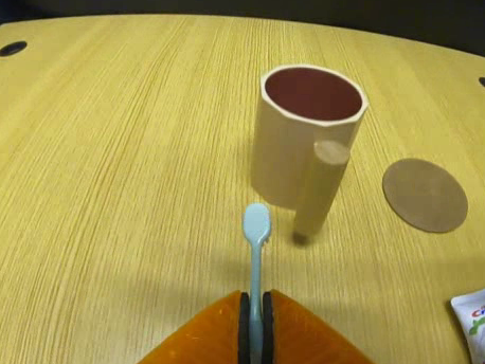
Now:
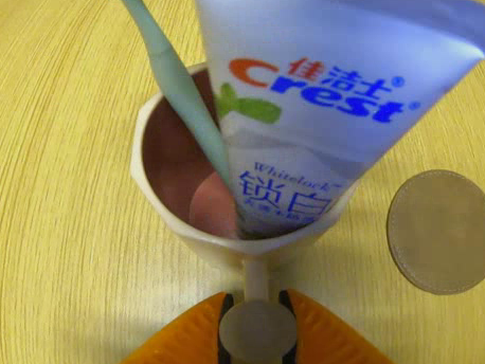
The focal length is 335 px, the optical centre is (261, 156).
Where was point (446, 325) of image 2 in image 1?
[455, 251]
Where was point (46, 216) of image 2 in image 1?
[128, 159]
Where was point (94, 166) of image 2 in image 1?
[174, 133]
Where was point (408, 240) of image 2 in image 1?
[408, 189]
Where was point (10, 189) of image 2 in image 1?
[95, 142]
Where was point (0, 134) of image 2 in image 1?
[88, 111]
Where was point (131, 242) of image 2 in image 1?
[202, 177]
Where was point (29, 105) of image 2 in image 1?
[116, 97]
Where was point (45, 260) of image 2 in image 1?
[120, 187]
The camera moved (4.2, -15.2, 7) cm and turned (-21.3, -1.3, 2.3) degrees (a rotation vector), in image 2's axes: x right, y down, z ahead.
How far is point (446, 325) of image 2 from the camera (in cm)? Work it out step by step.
Same point in image 1: (455, 251)
Lens distortion: too large to triangulate
Estimated depth ~ 19.4 cm
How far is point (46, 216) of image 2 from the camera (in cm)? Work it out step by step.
Same point in image 1: (128, 159)
Lens distortion: too large to triangulate
Estimated depth ~ 21.2 cm
